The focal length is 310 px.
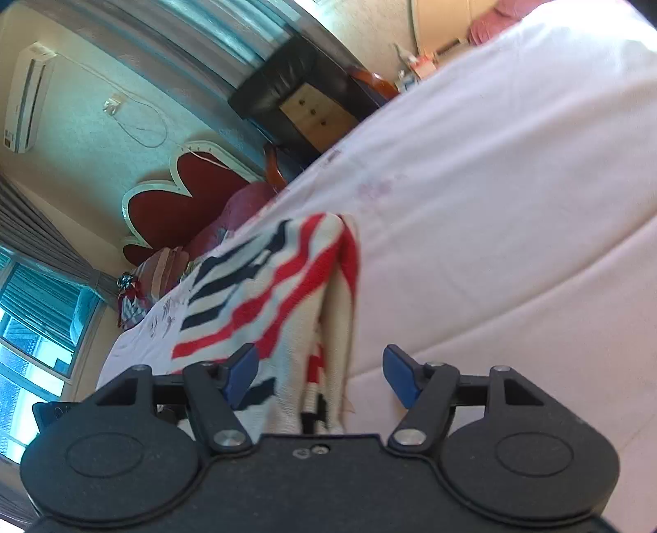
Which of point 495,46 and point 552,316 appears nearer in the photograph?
point 552,316

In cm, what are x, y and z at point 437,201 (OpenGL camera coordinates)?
(8.0, 5.5, -19.5)

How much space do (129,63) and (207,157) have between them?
2.414 feet

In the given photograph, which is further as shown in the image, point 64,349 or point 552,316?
point 64,349

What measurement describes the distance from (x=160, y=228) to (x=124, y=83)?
3.421 feet

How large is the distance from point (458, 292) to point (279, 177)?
3.254ft

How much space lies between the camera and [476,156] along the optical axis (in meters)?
0.184

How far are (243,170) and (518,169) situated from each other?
5.448 ft

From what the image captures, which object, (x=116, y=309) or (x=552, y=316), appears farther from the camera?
(x=116, y=309)

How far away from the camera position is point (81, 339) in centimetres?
172.0

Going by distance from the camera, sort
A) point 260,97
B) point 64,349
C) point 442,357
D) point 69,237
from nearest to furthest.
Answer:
point 442,357 < point 260,97 < point 69,237 < point 64,349

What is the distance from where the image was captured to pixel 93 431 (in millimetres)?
49

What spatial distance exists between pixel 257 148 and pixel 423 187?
4.750 feet

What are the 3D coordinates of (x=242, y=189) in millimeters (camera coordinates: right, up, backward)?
(-454, 531, -1673)

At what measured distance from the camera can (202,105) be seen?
1253 mm

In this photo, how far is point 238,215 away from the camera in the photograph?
1.525m

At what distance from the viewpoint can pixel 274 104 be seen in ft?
3.677

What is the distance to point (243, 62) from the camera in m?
1.124

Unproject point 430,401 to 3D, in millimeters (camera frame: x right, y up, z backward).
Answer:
(28, -31, -71)

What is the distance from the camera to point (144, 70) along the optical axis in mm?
1058

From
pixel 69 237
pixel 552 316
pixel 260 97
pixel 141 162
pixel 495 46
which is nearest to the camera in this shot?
pixel 552 316

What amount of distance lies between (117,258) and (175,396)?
262.5 centimetres

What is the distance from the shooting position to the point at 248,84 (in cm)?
108.5
